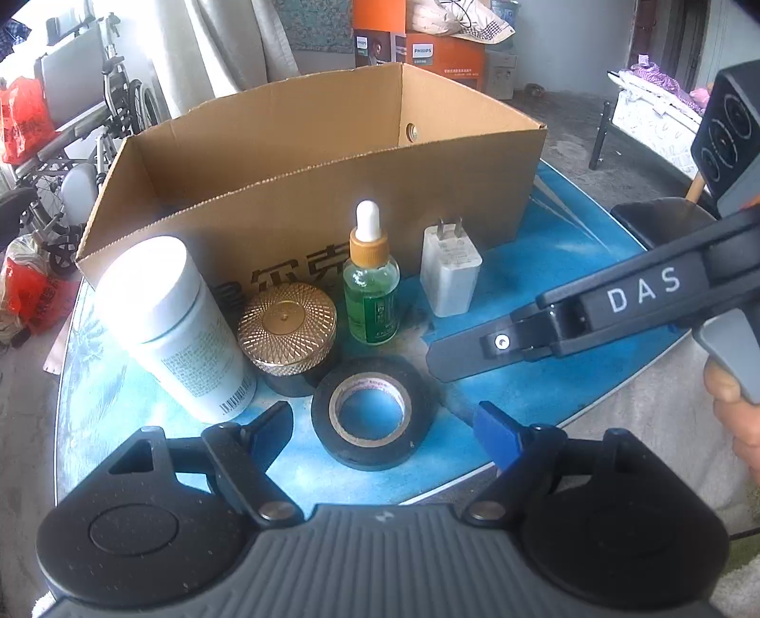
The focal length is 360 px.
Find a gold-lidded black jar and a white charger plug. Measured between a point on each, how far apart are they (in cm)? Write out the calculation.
Gold-lidded black jar: at (287, 330), depth ≈ 19.6 cm
White charger plug: at (450, 271), depth ≈ 21.9 cm
Difference in the image plane ≈ 10.3 cm
Depth difference = 21.9 - 19.6 = 2.3 cm
Total distance = √(difference in the image plane² + depth difference²) = √(10.3² + 2.3²) = 10.6 cm
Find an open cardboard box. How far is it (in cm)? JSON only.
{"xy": [332, 186], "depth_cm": 18.5}
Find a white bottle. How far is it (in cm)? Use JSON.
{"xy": [174, 327], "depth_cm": 14.4}
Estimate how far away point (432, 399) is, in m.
0.218
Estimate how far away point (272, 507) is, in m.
0.061
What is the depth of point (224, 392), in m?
0.190
